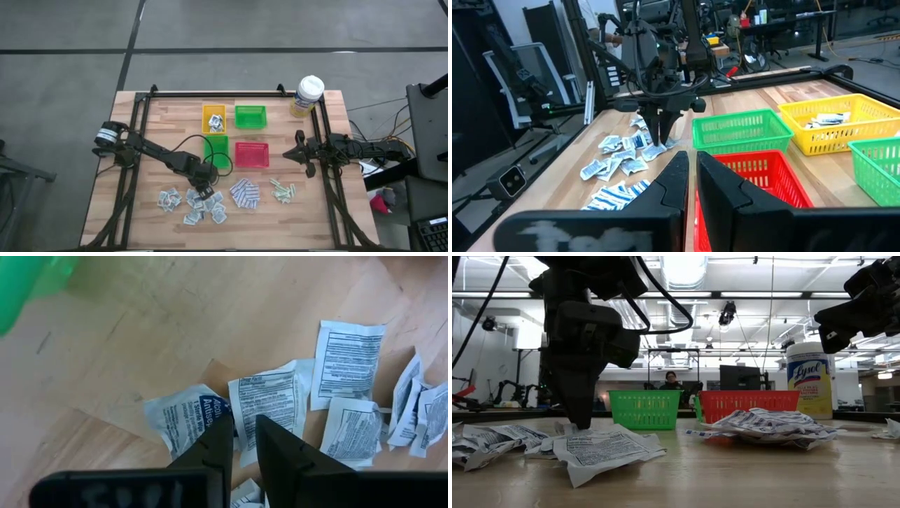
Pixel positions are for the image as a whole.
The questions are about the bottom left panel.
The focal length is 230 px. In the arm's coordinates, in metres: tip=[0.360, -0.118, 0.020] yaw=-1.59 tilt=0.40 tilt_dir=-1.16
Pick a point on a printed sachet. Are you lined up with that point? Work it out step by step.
Printed sachet: pixel (269, 407)
Where the gripper would land: (241, 419)
Offset right in the picture ≈ 0.016 m
Offset up in the picture ≈ 0.005 m
Picture right, in the arm's axes = (cos(yaw), sin(yaw)) = (cos(-1.59), sin(-1.59)) = (-0.019, -1.000)
Picture up, in the arm's axes = (-sin(yaw), cos(yaw)) = (1.000, -0.019)
Move = offset right × picture right + offset up × picture up = 0.016 × (-0.019, -1.000) + 0.005 × (1.000, -0.019) = (0.005, -0.016) m
New position = tip + move = (0.360, -0.118) + (0.005, -0.016) = (0.365, -0.134) m
Length of the move = √(0.005² + (-0.016)²) = 0.017 m
Lined up (within 0.02 m)? 0.017 < 0.02, so yes
